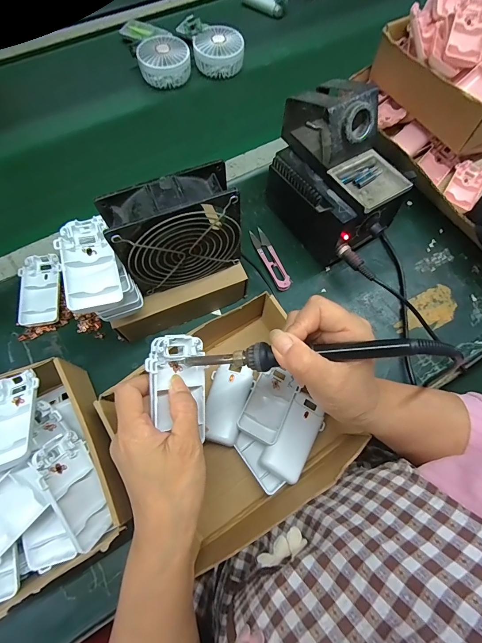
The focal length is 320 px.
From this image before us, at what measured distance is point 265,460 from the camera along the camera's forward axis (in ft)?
1.101

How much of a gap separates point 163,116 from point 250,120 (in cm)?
15.5

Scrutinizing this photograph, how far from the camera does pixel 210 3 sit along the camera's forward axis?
659mm

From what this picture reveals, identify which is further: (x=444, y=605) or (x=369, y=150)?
(x=369, y=150)

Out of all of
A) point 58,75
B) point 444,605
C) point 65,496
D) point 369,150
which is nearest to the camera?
point 444,605

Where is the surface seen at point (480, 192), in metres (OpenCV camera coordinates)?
(0.356, -0.192, 0.478)

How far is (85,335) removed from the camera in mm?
402

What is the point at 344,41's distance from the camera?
0.619 meters

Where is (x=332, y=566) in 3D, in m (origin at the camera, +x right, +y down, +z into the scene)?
(0.063, 0.168, 0.221)

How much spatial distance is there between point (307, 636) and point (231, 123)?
0.672 metres

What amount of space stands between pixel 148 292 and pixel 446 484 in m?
0.325

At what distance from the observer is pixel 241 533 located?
12.80 inches

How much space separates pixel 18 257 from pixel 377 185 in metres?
0.470

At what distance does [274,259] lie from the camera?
446 millimetres

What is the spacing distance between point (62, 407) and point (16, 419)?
0.139ft

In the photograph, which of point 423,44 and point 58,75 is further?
point 58,75

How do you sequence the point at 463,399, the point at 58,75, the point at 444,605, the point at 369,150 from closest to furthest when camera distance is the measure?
the point at 444,605 < the point at 463,399 < the point at 369,150 < the point at 58,75

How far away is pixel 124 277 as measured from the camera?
0.991ft

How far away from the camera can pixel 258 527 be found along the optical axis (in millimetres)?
324

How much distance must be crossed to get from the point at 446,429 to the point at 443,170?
41.9 cm

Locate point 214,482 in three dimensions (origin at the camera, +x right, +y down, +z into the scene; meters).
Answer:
(-0.028, 0.173, 0.347)

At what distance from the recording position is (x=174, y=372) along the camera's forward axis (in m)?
0.279

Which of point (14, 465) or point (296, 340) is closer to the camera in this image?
point (296, 340)
